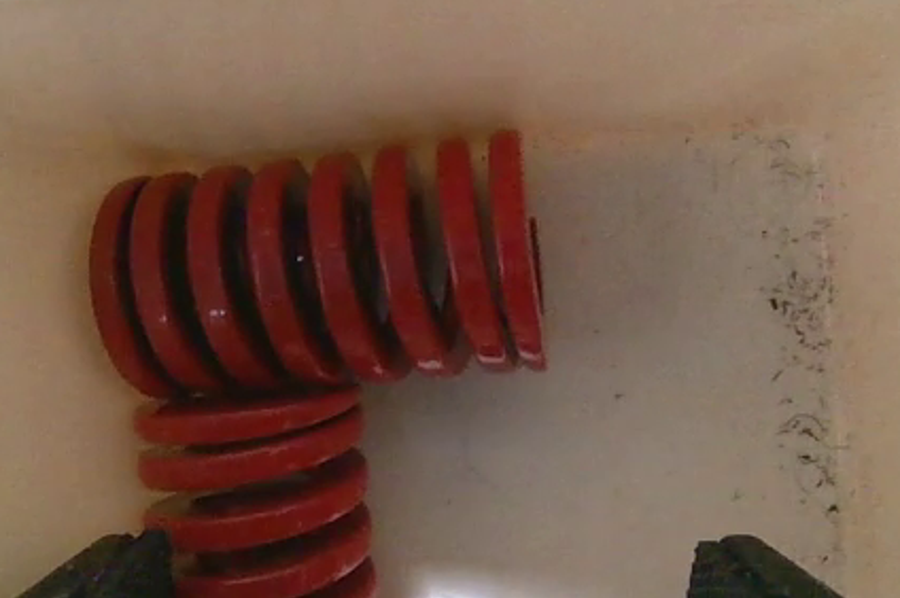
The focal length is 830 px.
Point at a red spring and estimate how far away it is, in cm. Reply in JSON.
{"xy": [240, 283], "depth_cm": 10.1}
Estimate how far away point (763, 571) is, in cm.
7.8
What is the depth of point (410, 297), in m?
0.10
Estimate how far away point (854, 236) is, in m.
0.11
